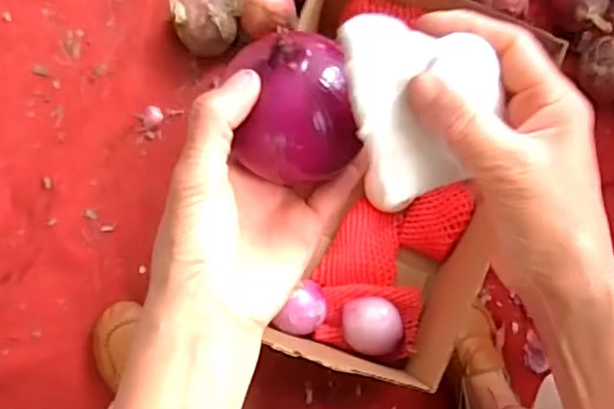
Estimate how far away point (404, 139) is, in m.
0.26
